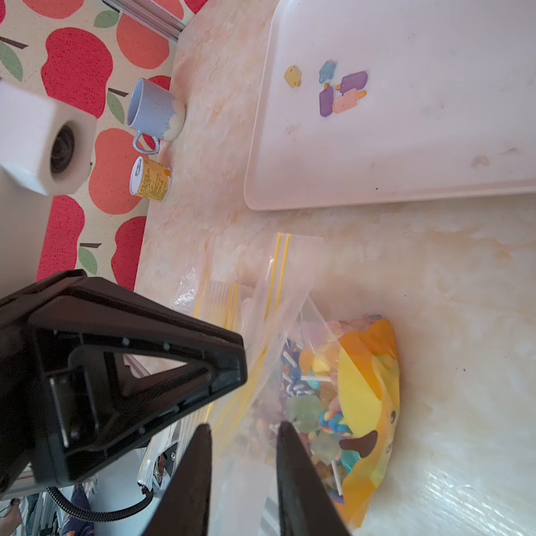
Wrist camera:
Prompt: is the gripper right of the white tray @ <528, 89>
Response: No.

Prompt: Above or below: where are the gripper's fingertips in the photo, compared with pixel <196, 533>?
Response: Above.

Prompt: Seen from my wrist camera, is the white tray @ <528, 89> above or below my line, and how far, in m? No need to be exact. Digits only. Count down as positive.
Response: -0.09

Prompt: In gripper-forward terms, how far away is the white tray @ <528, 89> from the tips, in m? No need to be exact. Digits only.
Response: 0.16

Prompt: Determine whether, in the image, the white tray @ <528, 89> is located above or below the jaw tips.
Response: Above.

